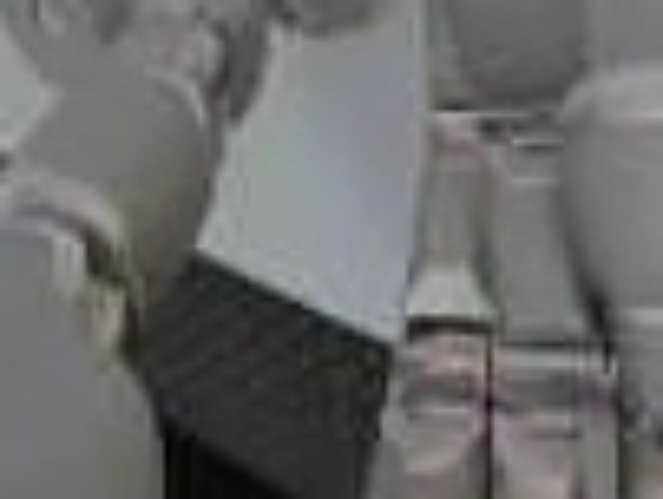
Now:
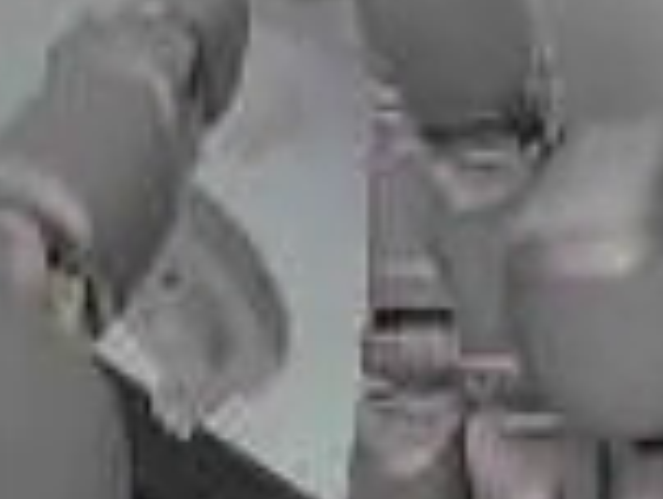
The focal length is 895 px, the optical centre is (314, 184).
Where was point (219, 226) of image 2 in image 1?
out of view
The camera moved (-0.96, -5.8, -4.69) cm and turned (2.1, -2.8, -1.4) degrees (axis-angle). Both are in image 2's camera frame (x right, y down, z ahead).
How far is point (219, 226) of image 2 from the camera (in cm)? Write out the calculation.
Match in image 1: out of view, so can't triangulate
Estimated depth ≈ 22.6 cm
